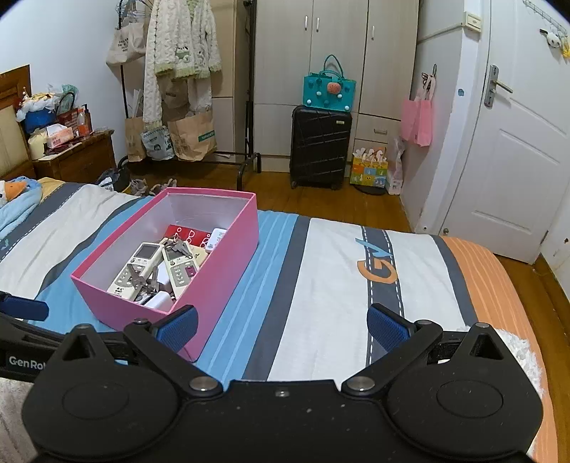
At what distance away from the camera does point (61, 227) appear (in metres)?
0.564

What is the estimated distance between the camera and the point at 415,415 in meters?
0.042

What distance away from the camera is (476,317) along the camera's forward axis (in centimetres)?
37.0

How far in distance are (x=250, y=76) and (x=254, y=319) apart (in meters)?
1.691

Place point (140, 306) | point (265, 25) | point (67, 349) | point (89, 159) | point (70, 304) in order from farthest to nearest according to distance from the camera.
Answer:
point (265, 25) → point (89, 159) → point (70, 304) → point (140, 306) → point (67, 349)

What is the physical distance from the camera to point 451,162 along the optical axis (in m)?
1.080

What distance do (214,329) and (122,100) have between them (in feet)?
6.443

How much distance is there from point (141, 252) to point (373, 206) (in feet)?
4.797

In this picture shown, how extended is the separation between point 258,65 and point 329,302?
63.82 inches

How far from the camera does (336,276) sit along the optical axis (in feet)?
1.530

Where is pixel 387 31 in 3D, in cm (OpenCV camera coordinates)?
(68.0, -139.8, 117.5)

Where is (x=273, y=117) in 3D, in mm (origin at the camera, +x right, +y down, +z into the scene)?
(-53, -877, 1628)

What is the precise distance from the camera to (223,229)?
539mm

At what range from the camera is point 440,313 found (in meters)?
0.386

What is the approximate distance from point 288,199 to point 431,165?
86.9cm

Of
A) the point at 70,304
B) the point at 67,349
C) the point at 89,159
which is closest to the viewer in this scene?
the point at 67,349

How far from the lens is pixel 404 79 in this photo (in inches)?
53.55

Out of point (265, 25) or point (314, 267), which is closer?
point (314, 267)

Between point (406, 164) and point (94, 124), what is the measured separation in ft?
7.006

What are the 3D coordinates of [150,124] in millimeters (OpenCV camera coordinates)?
(-746, -704, 1260)

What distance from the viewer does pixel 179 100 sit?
161.5 centimetres

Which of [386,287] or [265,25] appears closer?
[386,287]
